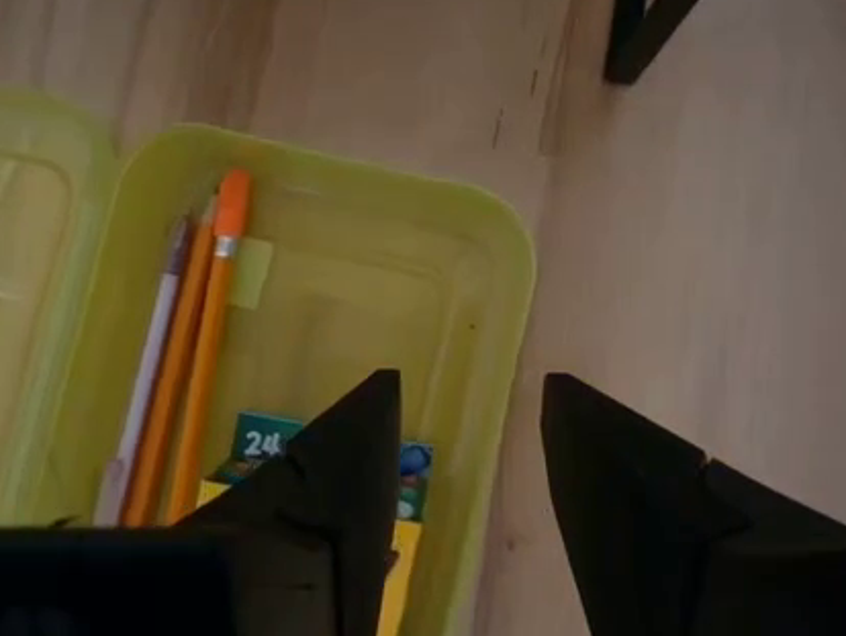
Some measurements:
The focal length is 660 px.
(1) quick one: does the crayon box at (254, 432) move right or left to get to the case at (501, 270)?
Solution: Right.
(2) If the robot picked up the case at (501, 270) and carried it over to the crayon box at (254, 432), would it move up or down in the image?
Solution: Down.
